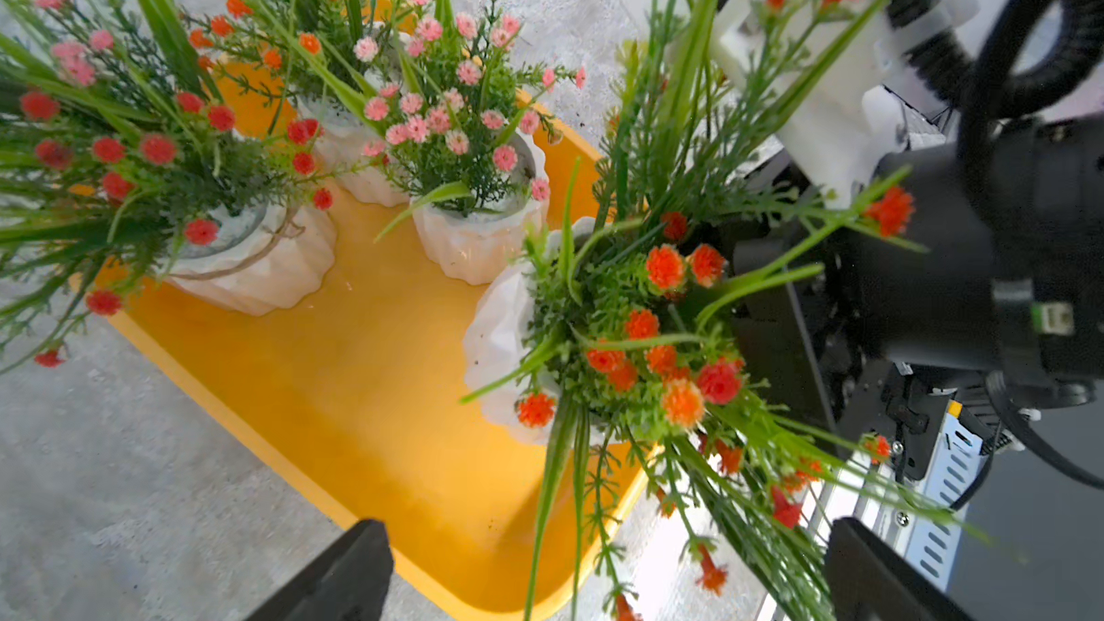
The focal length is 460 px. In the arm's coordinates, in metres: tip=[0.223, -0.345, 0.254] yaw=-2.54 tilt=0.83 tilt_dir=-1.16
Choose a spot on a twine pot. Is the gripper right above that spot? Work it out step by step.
Twine pot: pixel (267, 262)
Going straight down, the gripper lands at: (540, 478)
Offset right in the picture ≈ -0.165 m
Offset up in the picture ≈ 0.112 m
Picture right, in the arm's axes = (cos(yaw), sin(yaw)) = (cos(-2.54), sin(-2.54)) = (-0.824, -0.566)
Picture up, in the arm's axes = (-sin(yaw), cos(yaw)) = (0.566, -0.824)
Move = offset right × picture right + offset up × picture up = -0.165 × (-0.824, -0.566) + 0.112 × (0.566, -0.824) = (0.199, 0.001) m
Goal = tip + move = (0.223, -0.345) + (0.199, 0.001) = (0.422, -0.344) m
Length of the move = √(0.199² + 0.001²) = 0.199 m
Lined up (within 0.02 m)? 0.199 ≥ 0.02, so no
